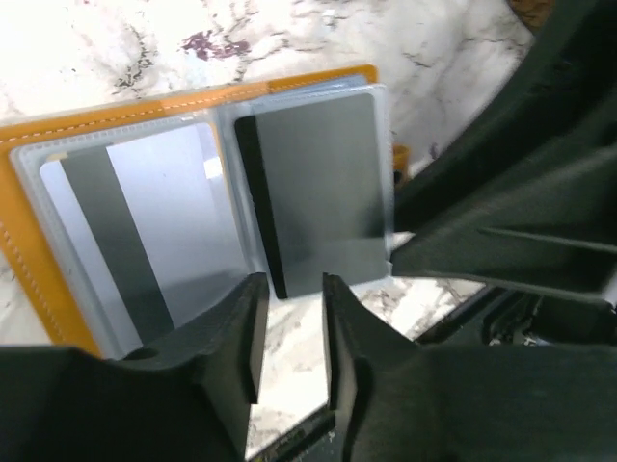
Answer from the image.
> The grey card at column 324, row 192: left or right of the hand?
Right
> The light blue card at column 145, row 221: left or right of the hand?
Left
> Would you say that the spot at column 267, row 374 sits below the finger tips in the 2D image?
Yes
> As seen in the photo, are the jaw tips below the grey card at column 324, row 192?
Yes
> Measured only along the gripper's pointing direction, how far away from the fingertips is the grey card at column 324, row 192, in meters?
0.030 m
